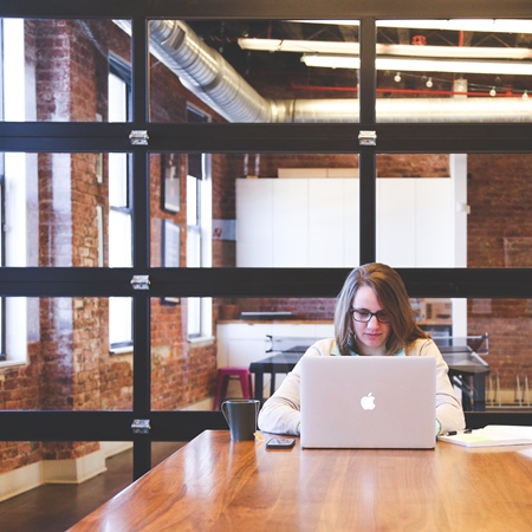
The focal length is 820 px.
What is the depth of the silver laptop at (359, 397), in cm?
225.2
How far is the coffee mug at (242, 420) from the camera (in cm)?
241.4
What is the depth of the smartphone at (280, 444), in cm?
232.8
